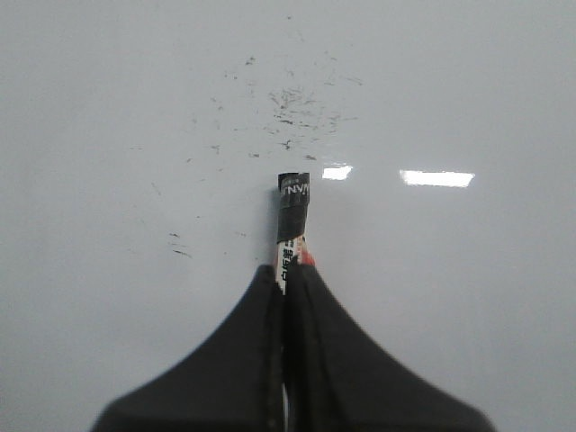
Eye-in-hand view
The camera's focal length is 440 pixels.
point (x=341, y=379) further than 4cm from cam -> yes
